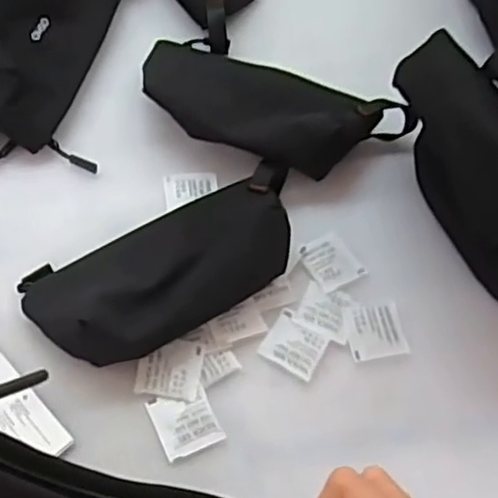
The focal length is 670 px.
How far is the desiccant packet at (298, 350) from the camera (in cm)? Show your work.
Edge pixels: (269, 330), (319, 363)
Physical size: about 4.1 cm
Size in pixels = sqrt((319 - 269)^2 + (363 - 330)^2) = 60 px
Depth = focal length * physical size / size in pixels = 670 * 4.1 / 60 = 45.8 cm
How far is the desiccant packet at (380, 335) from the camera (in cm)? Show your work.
Edge pixels: (346, 337), (402, 327)
Physical size: about 3.9 cm
Size in pixels = sqrt((402 - 346)^2 + (337 - 327)^2) = 57 px
Depth = focal length * physical size / size in pixels = 670 * 3.9 / 57 = 45.8 cm
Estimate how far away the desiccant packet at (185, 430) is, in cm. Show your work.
Edge pixels: (159, 398), (184, 458)
Physical size: about 4.2 cm
Size in pixels = sqrt((184 - 159)^2 + (458 - 398)^2) = 65 px
Depth = focal length * physical size / size in pixels = 670 * 4.2 / 65 = 43.3 cm
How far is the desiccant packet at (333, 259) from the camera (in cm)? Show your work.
Edge pixels: (313, 240), (344, 286)
Physical size: about 4.1 cm
Size in pixels = sqrt((344 - 313)^2 + (286 - 240)^2) = 55 px
Depth = focal length * physical size / size in pixels = 670 * 4.1 / 55 = 49.9 cm
